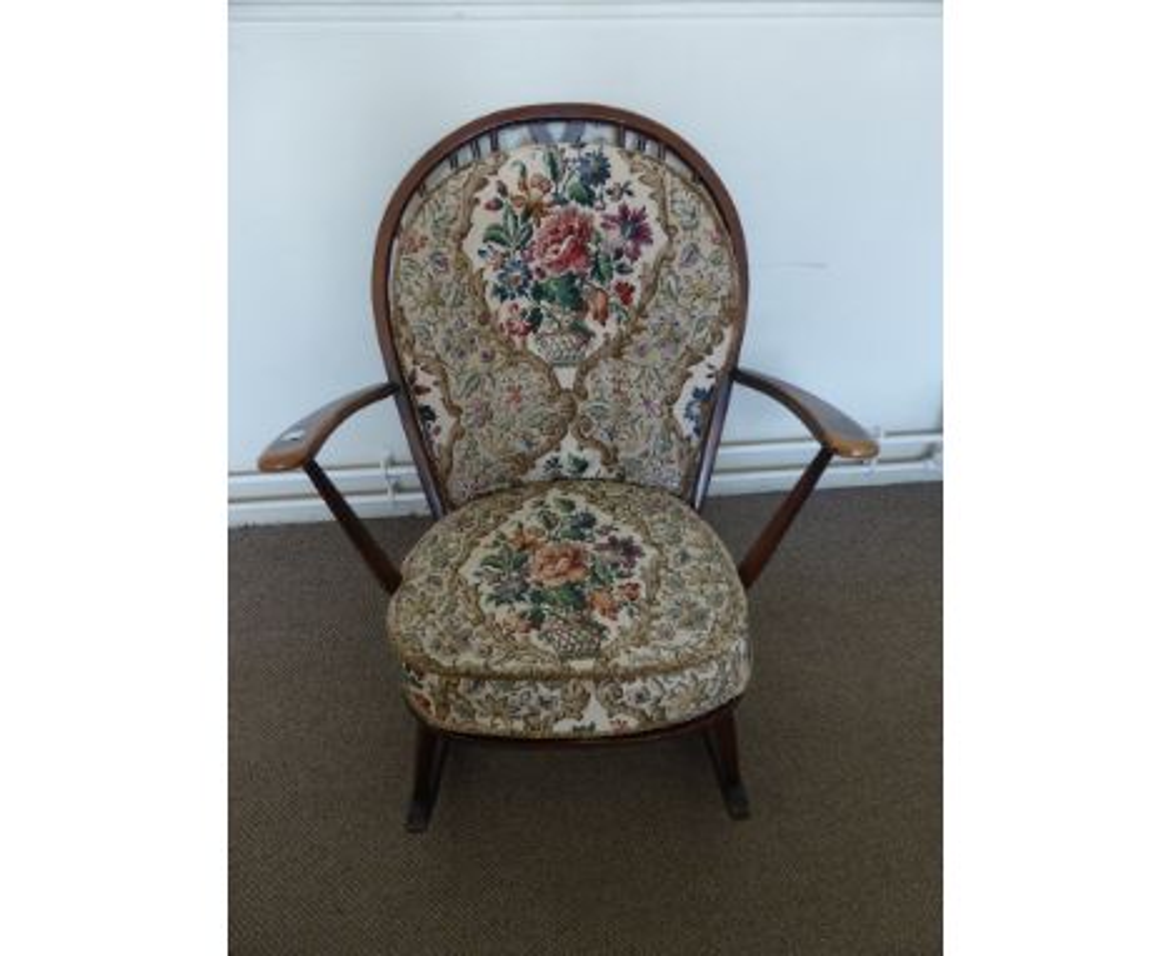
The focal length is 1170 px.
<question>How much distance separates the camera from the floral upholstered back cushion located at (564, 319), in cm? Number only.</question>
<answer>174.4</answer>
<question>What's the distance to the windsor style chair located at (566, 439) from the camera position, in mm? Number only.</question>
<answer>1795</answer>
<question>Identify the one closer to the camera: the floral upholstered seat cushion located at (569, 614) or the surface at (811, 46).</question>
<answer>floral upholstered seat cushion located at (569, 614)</answer>
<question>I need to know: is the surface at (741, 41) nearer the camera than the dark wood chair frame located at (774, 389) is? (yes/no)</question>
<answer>no</answer>
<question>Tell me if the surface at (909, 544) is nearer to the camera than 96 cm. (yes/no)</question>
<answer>no</answer>
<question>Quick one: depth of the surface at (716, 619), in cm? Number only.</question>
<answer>150.9</answer>
